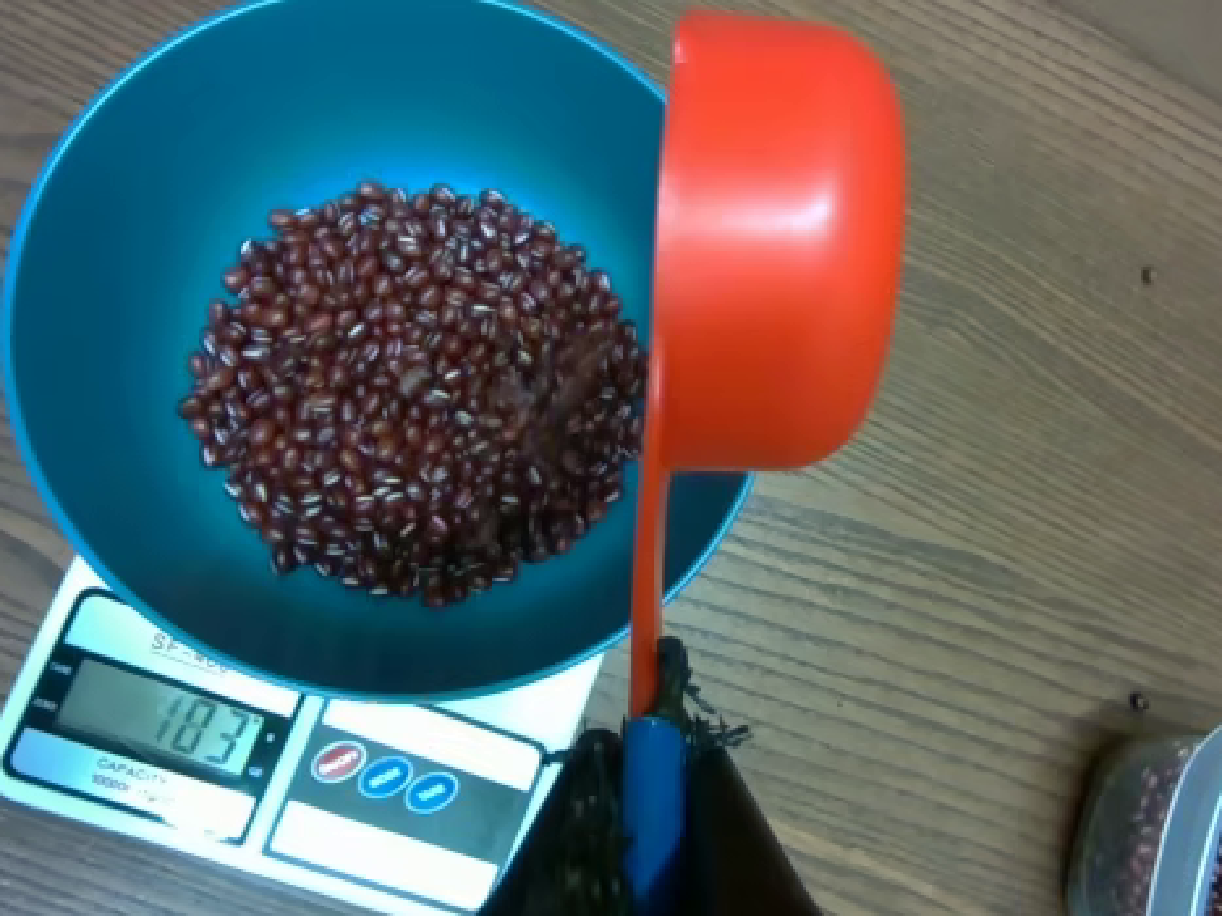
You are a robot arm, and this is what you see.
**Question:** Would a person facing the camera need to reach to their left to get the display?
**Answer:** No

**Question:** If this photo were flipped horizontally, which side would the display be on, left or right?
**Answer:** Right

